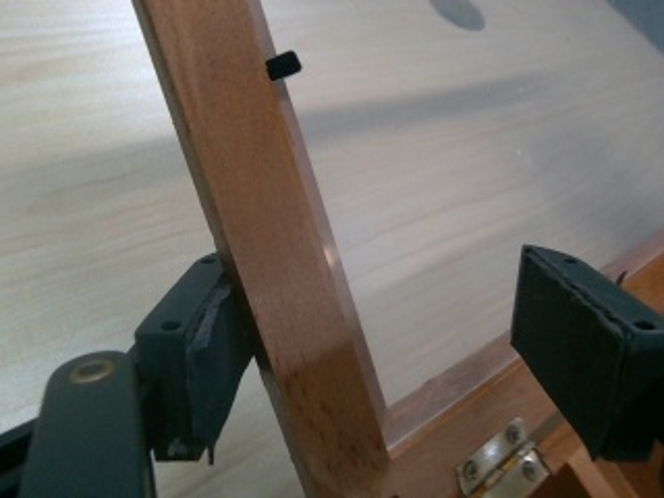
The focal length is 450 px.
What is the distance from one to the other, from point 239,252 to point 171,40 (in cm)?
3.6

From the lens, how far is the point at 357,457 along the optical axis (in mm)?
83

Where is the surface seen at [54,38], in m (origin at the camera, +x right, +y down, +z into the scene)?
(-0.118, -0.090, 0.192)

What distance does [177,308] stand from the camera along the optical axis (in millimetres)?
72

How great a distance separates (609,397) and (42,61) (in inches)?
8.73

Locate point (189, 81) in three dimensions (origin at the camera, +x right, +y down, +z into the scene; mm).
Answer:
(-23, -27, 73)

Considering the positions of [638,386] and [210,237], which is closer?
[638,386]

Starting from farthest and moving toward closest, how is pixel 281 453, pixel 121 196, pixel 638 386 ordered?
pixel 121 196 > pixel 281 453 > pixel 638 386

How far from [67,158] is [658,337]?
0.599 feet

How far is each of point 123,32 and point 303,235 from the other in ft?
0.60

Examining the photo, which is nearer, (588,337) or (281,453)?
(588,337)

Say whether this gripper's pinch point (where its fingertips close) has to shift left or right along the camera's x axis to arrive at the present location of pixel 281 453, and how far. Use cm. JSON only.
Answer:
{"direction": "left", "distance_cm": 2.7}

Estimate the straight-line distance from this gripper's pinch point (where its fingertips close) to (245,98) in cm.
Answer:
5.6

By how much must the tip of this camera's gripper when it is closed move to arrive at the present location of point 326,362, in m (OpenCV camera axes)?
(-0.012, 0.013, -0.033)

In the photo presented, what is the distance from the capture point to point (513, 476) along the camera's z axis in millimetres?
91

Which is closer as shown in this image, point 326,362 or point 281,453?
point 326,362

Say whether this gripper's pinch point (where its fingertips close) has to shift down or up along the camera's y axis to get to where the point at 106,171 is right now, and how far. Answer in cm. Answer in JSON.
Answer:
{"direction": "up", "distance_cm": 3.7}

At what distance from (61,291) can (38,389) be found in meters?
0.03

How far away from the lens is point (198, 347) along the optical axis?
68 mm

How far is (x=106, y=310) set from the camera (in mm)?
143

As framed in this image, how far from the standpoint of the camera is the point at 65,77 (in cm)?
18.4

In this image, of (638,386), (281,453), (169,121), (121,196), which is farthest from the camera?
(169,121)

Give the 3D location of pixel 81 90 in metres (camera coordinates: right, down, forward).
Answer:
(-0.102, -0.065, 0.183)

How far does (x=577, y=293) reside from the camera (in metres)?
0.08

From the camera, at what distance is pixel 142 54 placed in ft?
0.67

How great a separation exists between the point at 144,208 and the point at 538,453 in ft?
0.48

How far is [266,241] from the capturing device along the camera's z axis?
0.253ft
